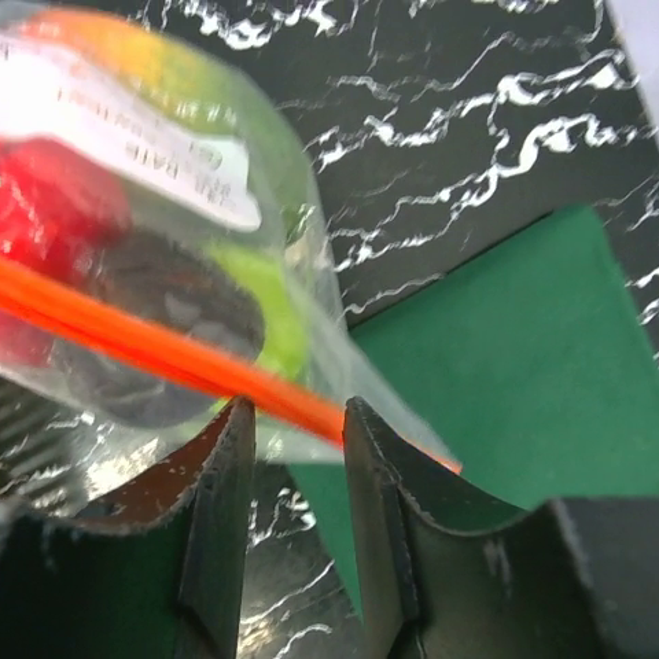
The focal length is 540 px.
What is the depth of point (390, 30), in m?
0.353
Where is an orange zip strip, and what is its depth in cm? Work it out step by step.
Location: (10, 287)
Opposite edges: (89, 346), (107, 305)
Size in the image = sqrt((107 - 89)**2 + (346 - 305)**2) = 45 px
Physical size ~ 1.1 cm
Distance = focal length * physical size / size in the image = 540 * 1.1 / 45 = 13.2 cm
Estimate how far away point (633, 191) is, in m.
0.386
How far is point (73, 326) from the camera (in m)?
0.129
